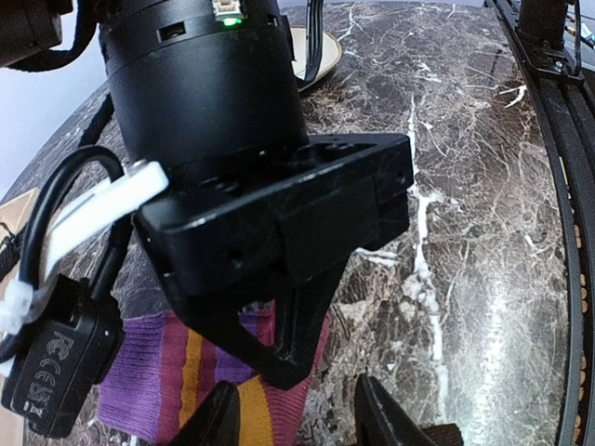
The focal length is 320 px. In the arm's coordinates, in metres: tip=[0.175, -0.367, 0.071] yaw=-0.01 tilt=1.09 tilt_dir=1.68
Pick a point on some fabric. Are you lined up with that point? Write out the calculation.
Fabric: at (165, 369)
Spot straight below the gripper: (325, 406)
Offset right in the picture: about -0.087 m
Offset up in the picture: about 0.019 m
Picture right, in the arm's axes = (cos(yaw), sin(yaw)) = (cos(-0.01), sin(-0.01)) = (1.000, -0.010)
Picture up, in the arm's axes = (-sin(yaw), cos(yaw)) = (0.010, 1.000)
Move = offset right * picture right + offset up * picture up = -0.087 * (1.000, -0.010) + 0.019 * (0.010, 1.000) = (-0.087, 0.020) m
Goal = tip + move = (0.175, -0.367) + (-0.087, 0.020) = (0.088, -0.347) m
Distance to move = sqrt((-0.087)^2 + 0.020^2) = 0.089 m
Lined up (within 0.02 m)? 0.089 >= 0.02, so no
